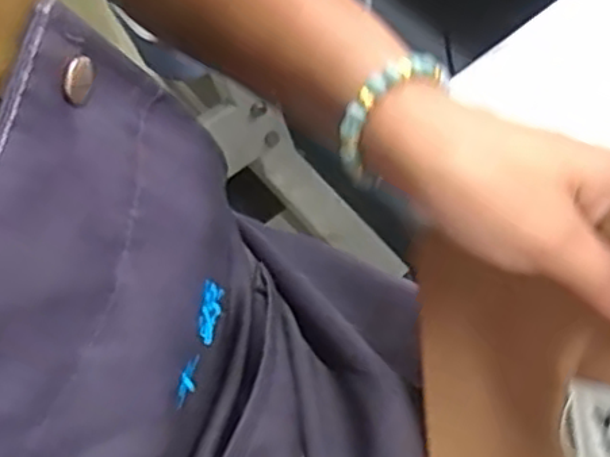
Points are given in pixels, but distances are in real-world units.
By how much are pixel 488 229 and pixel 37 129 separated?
145 mm

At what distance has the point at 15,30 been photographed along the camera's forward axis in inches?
7.57

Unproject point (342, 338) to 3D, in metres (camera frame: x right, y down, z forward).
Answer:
(0.019, 0.052, 0.373)

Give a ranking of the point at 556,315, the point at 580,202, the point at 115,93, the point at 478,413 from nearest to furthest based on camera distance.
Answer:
the point at 115,93 < the point at 580,202 < the point at 556,315 < the point at 478,413

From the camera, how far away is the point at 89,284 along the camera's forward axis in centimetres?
20.4

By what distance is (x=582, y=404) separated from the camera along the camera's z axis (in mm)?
293

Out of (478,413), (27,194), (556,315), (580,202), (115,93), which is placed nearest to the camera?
(27,194)

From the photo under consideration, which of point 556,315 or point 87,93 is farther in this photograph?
point 556,315

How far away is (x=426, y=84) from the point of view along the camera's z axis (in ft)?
0.959

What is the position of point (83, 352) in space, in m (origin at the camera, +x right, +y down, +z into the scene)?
(-0.053, 0.030, 0.204)

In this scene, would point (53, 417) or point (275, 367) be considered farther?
point (275, 367)

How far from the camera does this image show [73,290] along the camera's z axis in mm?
199

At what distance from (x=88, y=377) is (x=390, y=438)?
0.585ft

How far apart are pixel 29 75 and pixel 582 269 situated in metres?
0.177

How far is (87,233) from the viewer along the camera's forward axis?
0.203 metres

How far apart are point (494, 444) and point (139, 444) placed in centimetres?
16.4

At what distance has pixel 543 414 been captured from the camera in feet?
1.004

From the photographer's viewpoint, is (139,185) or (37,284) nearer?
(37,284)

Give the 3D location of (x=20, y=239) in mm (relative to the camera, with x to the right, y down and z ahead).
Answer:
(-62, 2, 187)

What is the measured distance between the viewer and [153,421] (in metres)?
0.220

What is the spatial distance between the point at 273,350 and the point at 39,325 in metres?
0.162

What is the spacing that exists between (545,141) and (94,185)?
15.3 centimetres

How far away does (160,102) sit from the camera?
231mm
